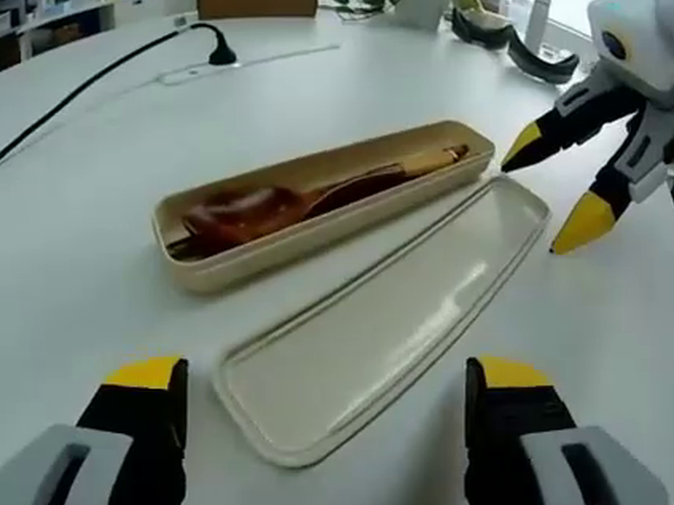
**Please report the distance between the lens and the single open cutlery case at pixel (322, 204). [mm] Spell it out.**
one hundred seventy-five millimetres

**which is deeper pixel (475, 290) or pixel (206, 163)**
pixel (206, 163)

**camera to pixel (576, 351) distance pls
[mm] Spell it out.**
one hundred forty-four millimetres

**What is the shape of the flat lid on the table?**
The lid is a long, narrow rectangle with rounded corners.

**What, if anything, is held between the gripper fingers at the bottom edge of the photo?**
Nothing is being held.

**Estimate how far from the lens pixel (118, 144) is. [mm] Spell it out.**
two hundred twenty-eight millimetres

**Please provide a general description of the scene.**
A beige case holding wooden utensils lies open on a white table, with its separate lid beside it. Black and yellow gripper fingers are visible at the bottom of the photo, and another robotic gripper is at the upper right. A black cable and other items are in the background.

